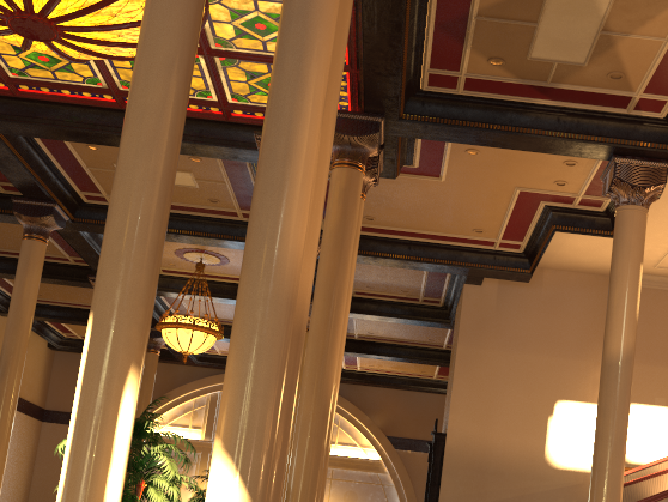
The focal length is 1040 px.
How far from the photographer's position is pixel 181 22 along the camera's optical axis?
657 centimetres

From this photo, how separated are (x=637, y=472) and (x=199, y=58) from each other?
8140 mm

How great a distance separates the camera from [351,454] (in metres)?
27.3

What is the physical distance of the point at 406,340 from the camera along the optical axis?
23.0 meters

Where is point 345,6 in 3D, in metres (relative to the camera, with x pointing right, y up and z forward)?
(0.07, 1.67, 7.54)

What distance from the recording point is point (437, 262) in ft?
53.4

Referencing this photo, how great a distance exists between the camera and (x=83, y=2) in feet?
31.4

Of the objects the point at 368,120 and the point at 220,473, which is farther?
the point at 368,120

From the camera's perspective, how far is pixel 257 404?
584 centimetres

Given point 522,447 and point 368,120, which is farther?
point 522,447

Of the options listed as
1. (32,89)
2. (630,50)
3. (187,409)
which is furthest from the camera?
(187,409)

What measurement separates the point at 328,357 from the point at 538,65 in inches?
140

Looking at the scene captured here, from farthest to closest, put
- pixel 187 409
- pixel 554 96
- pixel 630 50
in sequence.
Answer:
pixel 187 409 > pixel 554 96 > pixel 630 50

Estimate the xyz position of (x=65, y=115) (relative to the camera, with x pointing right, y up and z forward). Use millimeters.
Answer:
(-3189, 1564, 13008)

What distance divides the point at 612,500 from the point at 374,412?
17.4 m

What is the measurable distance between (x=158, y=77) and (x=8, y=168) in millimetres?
8861

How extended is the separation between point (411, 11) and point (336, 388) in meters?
4.19

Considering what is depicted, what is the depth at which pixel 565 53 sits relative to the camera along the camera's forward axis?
10.2m

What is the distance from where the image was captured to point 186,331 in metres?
17.9

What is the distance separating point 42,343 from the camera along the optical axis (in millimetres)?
27539

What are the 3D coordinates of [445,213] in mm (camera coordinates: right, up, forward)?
(1602, 514, 14929)

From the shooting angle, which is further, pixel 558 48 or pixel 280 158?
pixel 558 48

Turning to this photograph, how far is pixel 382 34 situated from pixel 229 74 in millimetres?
2460
